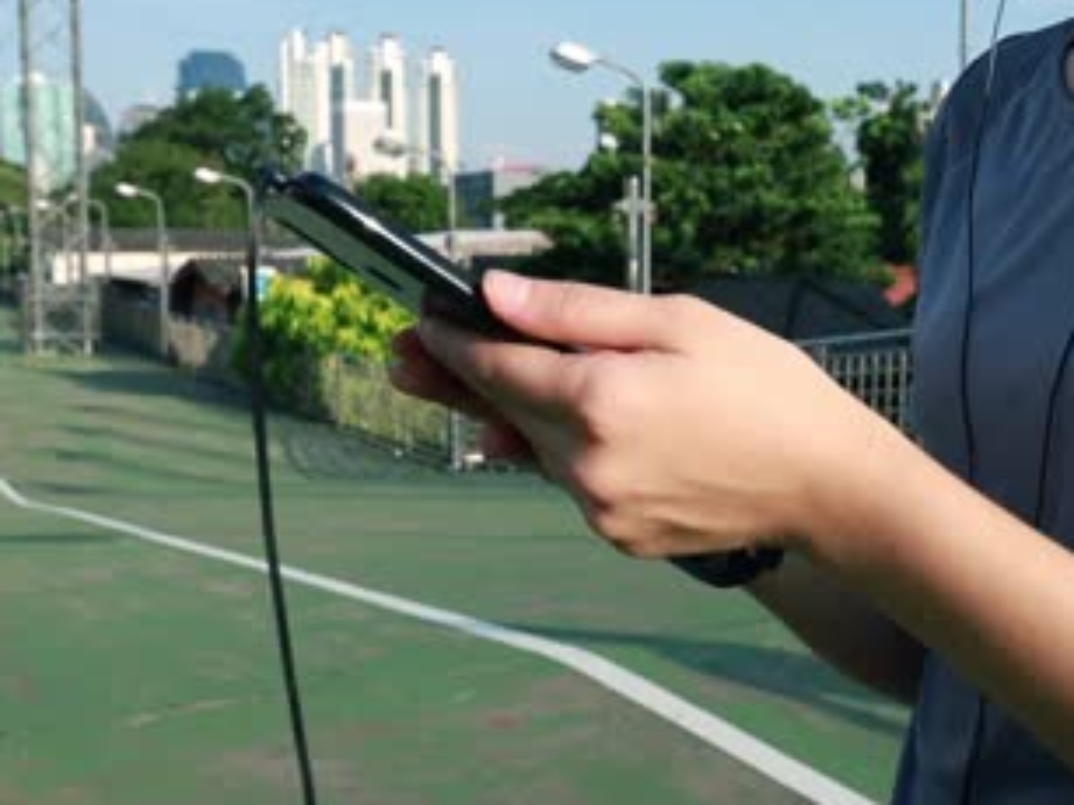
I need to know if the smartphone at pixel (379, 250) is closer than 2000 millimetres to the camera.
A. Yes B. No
A
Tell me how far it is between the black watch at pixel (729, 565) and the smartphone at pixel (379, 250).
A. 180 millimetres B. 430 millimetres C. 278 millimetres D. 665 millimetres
A
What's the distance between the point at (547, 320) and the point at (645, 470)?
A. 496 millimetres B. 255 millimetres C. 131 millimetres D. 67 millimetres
D
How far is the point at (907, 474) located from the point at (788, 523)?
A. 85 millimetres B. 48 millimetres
B
